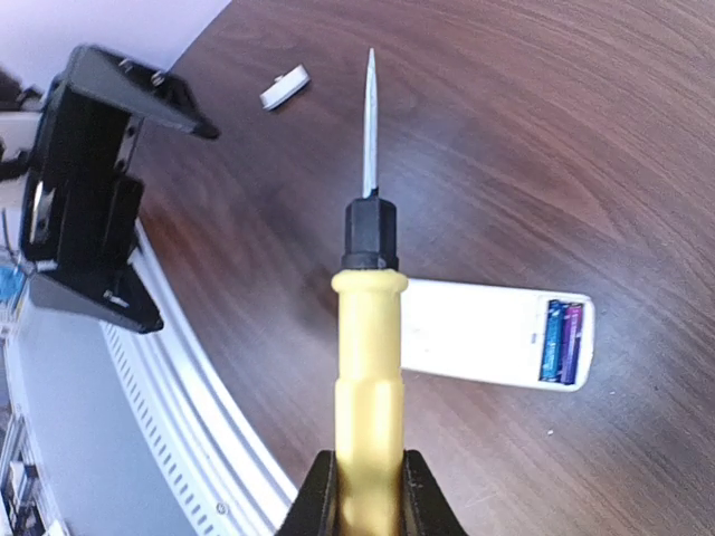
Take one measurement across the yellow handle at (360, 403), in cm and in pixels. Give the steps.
True size ≈ 1.6 cm
Endpoints: (335, 403), (402, 403)
Size in the image = 402 − 335 = 67 px
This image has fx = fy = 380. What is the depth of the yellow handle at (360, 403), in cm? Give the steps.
Distance from the camera = focal length × true size ÷ size in the image = 380 × 1.6 ÷ 67 = 9.1 cm
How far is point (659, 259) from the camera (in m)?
0.180
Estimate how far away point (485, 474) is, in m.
0.193
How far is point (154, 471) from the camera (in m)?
0.296
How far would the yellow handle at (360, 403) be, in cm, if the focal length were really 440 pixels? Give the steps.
Distance from the camera = focal length × true size ÷ size in the image = 440 × 1.6 ÷ 67 = 10.5 cm
